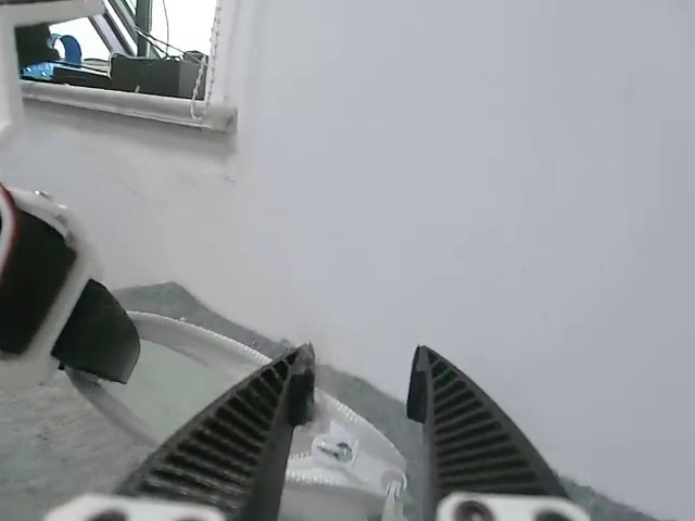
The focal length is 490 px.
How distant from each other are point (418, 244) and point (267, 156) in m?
0.215

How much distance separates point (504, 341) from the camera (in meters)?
0.444

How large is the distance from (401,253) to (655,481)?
288mm

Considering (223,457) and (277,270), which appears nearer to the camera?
(223,457)

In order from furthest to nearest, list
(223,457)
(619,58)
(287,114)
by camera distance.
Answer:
(287,114) > (619,58) > (223,457)

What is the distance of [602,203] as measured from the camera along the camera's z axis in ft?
1.248

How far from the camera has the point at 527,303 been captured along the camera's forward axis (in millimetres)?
427

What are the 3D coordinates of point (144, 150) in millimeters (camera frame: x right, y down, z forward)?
(-295, -155, 686)

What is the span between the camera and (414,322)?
49.4 centimetres

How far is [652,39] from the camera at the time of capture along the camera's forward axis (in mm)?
340

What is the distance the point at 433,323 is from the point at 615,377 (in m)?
0.160

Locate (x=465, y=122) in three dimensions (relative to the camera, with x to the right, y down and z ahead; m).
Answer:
(0.096, -0.123, 0.432)

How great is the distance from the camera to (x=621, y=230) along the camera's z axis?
1.230 feet

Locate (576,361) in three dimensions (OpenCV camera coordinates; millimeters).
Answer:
(187, 86, 418)

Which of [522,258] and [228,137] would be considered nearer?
[522,258]

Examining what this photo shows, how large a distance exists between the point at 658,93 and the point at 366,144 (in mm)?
251

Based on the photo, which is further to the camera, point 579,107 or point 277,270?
point 277,270

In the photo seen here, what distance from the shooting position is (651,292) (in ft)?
1.215

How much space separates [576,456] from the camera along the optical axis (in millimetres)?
434

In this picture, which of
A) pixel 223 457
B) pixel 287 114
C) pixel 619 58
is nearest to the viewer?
pixel 223 457

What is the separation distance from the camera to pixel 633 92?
13.95 inches

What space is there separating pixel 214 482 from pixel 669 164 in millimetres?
377

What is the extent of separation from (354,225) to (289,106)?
152 millimetres
